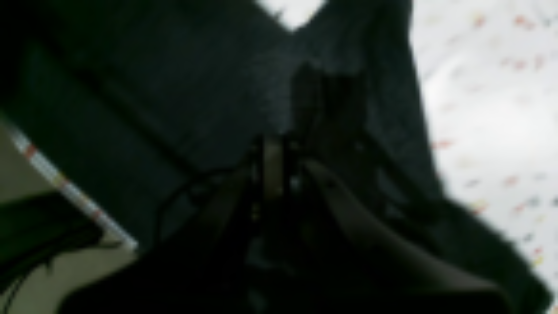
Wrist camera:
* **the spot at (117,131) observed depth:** 190 mm
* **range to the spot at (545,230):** 189 mm
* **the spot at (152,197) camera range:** 183 mm
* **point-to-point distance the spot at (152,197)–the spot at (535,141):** 294 mm
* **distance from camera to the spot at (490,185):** 186 mm
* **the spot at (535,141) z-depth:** 177 mm
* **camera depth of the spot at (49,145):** 191 mm
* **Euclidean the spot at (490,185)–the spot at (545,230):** 63 mm
